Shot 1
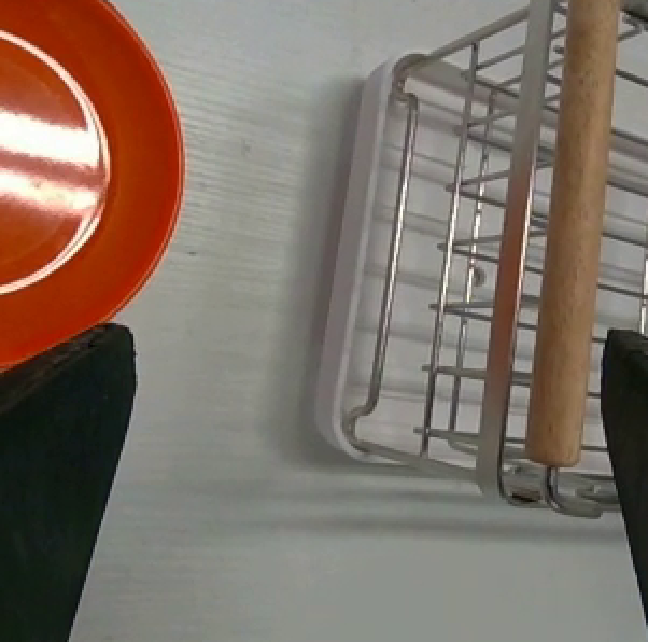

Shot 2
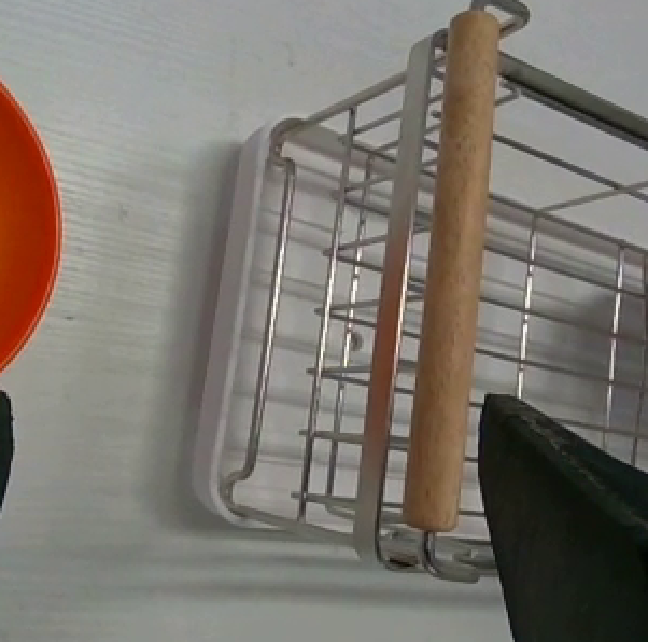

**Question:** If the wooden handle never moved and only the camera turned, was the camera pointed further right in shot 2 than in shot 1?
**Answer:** yes

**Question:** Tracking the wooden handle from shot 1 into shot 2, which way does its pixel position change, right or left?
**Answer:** left

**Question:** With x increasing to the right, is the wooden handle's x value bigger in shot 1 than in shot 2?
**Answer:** yes

